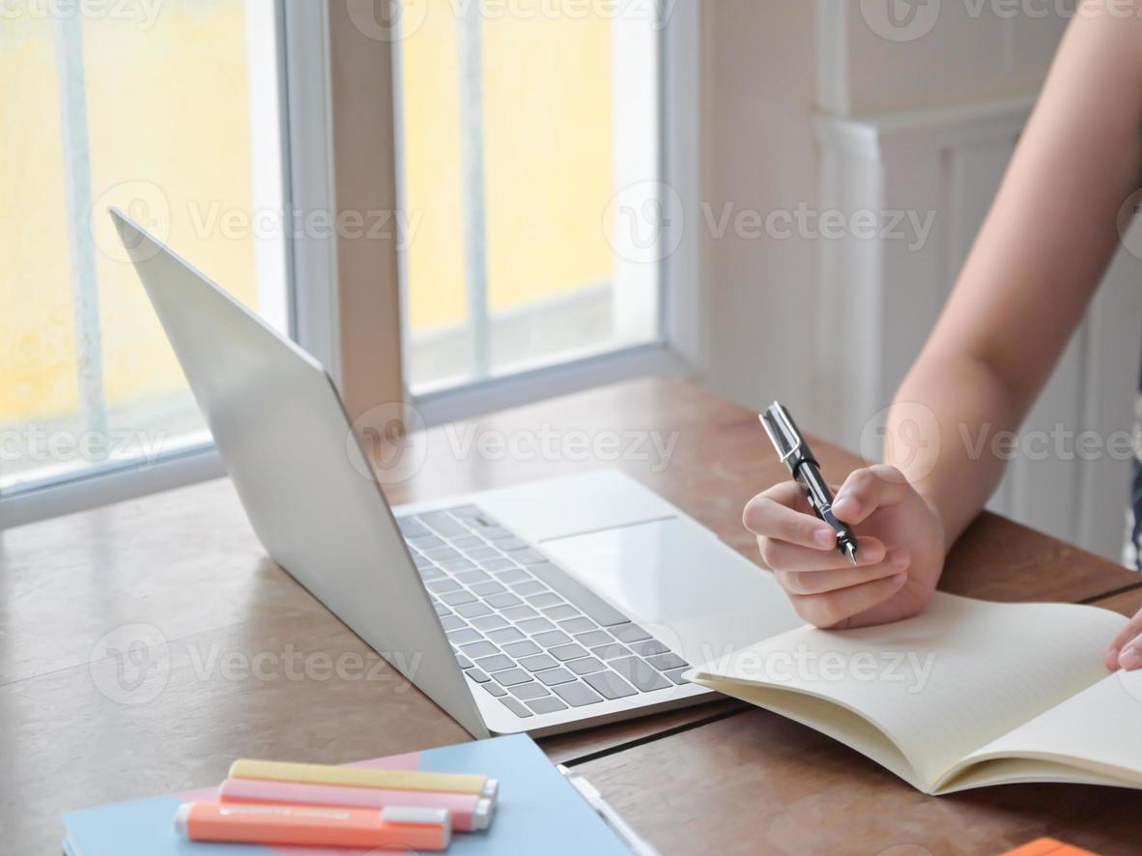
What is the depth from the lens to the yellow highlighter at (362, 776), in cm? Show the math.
Edges: (230, 768), (497, 786)
True size parallel to the image plane ≈ 11.8 cm
Size in pixels = sqrt((497 - 230)^2 + (786 - 768)^2) = 268 px
Focal length ≈ 3550 px
Distance from the camera = focal length * true size / size in pixels = 3550 * 11.8 / 268 = 156.3 cm
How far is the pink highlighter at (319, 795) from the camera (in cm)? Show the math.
Edges: (219, 788), (492, 816)
True size parallel to the image plane ≈ 12.0 cm
Size in pixels = sqrt((492 - 219)^2 + (816 - 788)^2) = 274 px
Distance from the camera = focal length * true size / size in pixels = 3550 * 12.0 / 274 = 155.5 cm
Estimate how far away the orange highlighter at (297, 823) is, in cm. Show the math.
Edges: (176, 821), (451, 832)
True size parallel to the image plane ≈ 11.9 cm
Size in pixels = sqrt((451 - 176)^2 + (832 - 821)^2) = 275 px
Distance from the camera = focal length * true size / size in pixels = 3550 * 11.9 / 275 = 153.6 cm
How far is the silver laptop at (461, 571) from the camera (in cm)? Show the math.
Edges: (132, 264), (790, 610)
True size parallel to the image plane ≈ 37.3 cm
Size in pixels = sqrt((790 - 132)^2 + (610 - 264)^2) = 743 px
Distance from the camera = focal length * true size / size in pixels = 3550 * 37.3 / 743 = 178.2 cm
